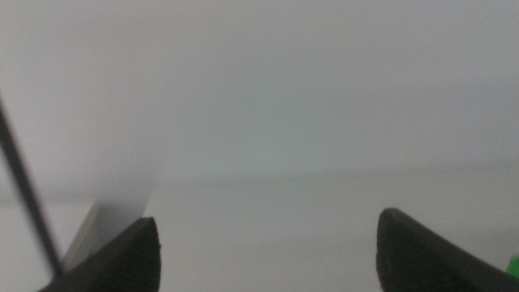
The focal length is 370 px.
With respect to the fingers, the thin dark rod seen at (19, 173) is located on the left.
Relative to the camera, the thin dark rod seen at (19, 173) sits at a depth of 0.359m.
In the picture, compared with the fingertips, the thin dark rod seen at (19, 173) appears higher.
